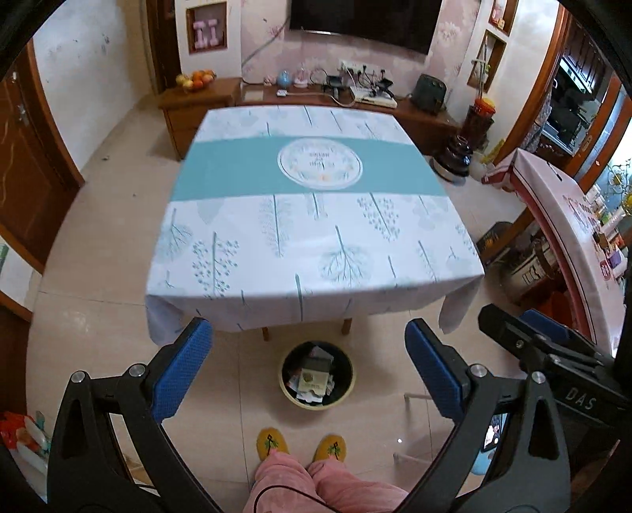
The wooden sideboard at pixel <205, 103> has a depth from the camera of 1.222 m.
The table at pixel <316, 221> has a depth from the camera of 0.460 m.
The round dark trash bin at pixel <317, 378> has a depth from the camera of 0.737 m.
